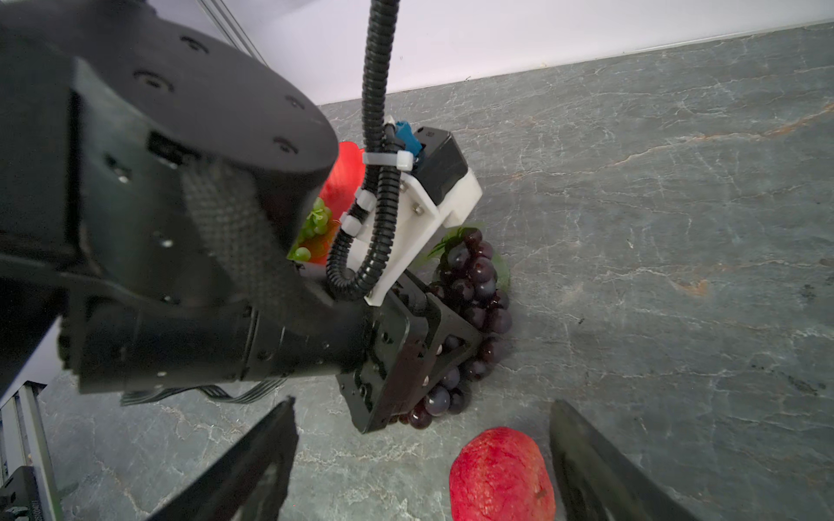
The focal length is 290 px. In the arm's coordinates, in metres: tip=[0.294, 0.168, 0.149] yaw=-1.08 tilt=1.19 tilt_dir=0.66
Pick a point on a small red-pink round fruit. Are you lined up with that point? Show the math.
Small red-pink round fruit: at (501, 473)
Spot straight below the gripper: (481, 452)
Offset right in the picture ~ 0.009 m
Offset up in the picture ~ -0.009 m
Picture right, in the arm's axes = (cos(yaw), sin(yaw)) = (cos(-1.08), sin(-1.08)) = (0.471, -0.882)
Picture up, in the arm's axes = (-sin(yaw), cos(yaw)) = (0.882, 0.471)
Move = offset right * picture right + offset up * picture up = 0.009 * (0.471, -0.882) + (-0.009) * (0.882, 0.471) = (-0.004, -0.012) m
Goal = tip + move = (0.294, 0.168) + (-0.004, -0.012) = (0.290, 0.156) m
Distance to move = sqrt((-0.004)**2 + (-0.012)**2) = 0.013 m
Lined up (within 0.02 m)? 0.013 < 0.02, so yes
